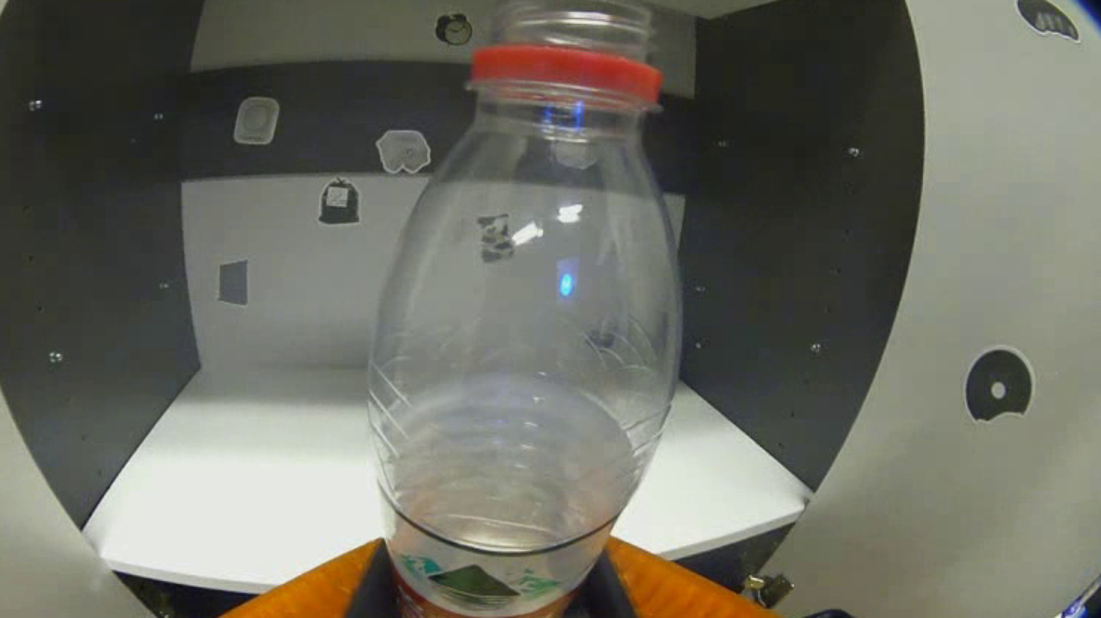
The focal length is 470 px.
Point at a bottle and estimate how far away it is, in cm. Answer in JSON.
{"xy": [527, 332], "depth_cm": 7.1}
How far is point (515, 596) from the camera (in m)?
0.089
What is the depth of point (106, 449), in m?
0.227
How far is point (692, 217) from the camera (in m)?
0.439
